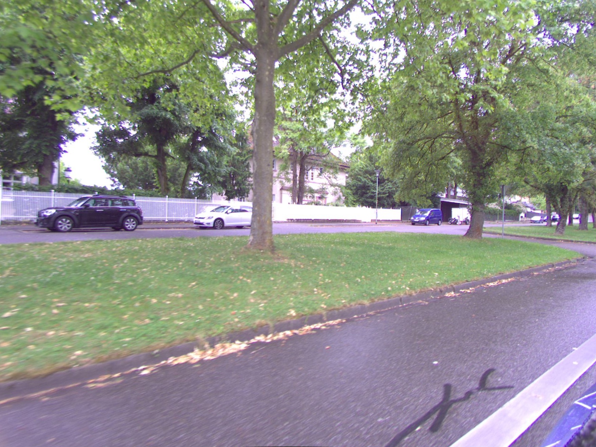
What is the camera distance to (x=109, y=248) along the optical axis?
9.20 m

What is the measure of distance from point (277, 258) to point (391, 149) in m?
10.8

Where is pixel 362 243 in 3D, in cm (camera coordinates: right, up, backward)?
(236, -69, -1361)

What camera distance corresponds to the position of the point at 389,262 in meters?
9.94

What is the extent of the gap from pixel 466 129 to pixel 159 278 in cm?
1569

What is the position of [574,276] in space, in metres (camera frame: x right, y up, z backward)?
(7.52, -1.38, -10.26)

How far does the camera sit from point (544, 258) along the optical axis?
12902mm

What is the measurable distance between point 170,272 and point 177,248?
263 centimetres

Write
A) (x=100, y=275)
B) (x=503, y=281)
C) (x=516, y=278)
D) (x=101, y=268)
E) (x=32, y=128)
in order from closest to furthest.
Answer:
(x=100, y=275)
(x=101, y=268)
(x=503, y=281)
(x=516, y=278)
(x=32, y=128)

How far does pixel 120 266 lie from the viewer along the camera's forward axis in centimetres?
726

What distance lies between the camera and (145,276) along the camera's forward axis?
262 inches

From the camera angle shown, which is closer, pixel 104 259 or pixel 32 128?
pixel 104 259

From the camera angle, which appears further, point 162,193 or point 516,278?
point 162,193

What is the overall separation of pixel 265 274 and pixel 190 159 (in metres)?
19.4

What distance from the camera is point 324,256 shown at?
388 inches

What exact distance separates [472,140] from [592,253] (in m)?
7.48

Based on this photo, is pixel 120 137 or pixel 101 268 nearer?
pixel 101 268

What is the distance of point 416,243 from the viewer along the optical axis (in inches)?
577

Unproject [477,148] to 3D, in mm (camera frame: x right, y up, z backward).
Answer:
(8478, 3409, -17664)

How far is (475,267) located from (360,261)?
3.08 metres

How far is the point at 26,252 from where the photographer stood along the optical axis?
817 cm

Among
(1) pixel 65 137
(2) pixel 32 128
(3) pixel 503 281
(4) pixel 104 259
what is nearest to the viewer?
(4) pixel 104 259

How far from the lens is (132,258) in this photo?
8.09 meters
